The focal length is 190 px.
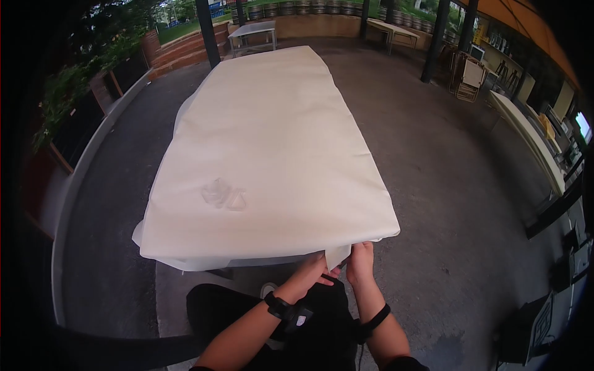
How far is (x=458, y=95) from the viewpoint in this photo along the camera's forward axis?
1.866 meters

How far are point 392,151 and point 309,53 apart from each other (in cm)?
80.9

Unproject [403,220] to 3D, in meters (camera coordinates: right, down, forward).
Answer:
(0.513, 0.169, 0.933)

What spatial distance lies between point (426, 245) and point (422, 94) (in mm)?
1865

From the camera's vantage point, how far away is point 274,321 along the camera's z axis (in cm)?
28.8

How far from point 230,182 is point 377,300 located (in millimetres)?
406

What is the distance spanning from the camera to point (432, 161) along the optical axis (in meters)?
1.176

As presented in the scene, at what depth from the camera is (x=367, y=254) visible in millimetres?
371

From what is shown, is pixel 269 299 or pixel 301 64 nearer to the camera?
pixel 269 299

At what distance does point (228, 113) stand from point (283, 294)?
54.2 centimetres

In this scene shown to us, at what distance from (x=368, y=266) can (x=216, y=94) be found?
2.611 ft

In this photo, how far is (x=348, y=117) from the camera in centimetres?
52.9

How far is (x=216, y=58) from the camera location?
144.7 centimetres

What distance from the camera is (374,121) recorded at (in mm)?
1301

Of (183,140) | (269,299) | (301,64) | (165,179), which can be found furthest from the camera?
(301,64)

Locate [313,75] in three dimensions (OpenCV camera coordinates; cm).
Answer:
(2.0, -47.9, 69.2)

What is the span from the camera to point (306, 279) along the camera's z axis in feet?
1.084

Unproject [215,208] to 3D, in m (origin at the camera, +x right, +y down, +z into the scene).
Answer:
(-0.196, 0.038, 0.363)

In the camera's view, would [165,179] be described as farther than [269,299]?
Yes

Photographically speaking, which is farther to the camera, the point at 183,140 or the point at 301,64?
the point at 301,64

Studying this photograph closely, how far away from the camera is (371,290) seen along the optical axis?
33.4 cm

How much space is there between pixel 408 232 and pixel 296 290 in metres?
0.809

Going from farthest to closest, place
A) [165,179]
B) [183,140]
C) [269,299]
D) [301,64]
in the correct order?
1. [301,64]
2. [183,140]
3. [165,179]
4. [269,299]
